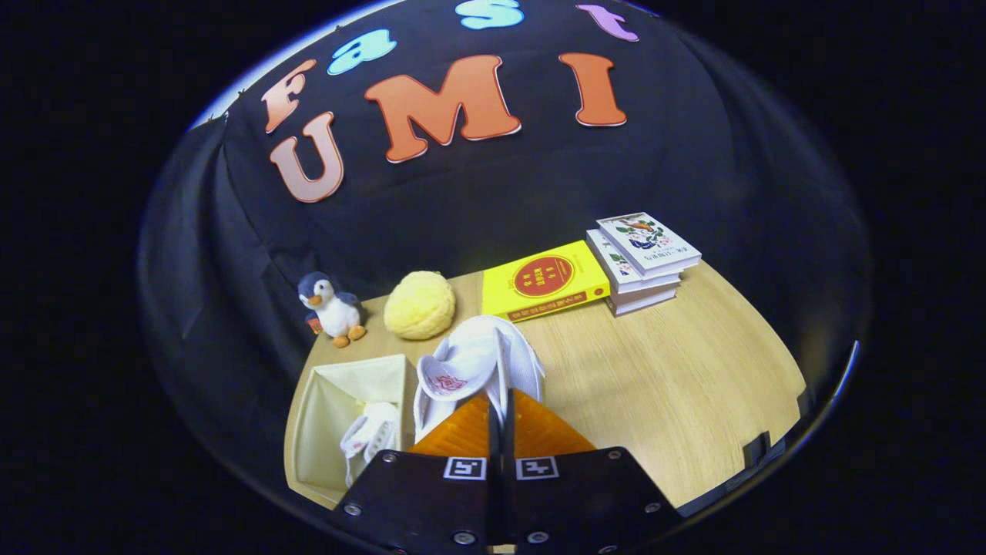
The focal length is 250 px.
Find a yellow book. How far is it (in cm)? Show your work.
Pixel: (542, 284)
Opposite edges: (482, 300), (600, 266)
Span in the image = sqrt((600 - 482)^2 + (300 - 266)^2) = 123 px
True span ≈ 25.6 cm
Distance = focal length * true span / span in the image = 250 * 25.6 / 123 = 52.0 cm
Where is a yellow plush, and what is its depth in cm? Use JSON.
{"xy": [419, 309], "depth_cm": 47.2}
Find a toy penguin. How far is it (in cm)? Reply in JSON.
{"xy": [333, 305], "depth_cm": 52.9}
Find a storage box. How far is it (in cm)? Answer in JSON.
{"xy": [340, 386], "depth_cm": 32.1}
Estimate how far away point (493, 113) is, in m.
0.464
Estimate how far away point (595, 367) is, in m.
0.378
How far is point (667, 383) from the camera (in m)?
0.308
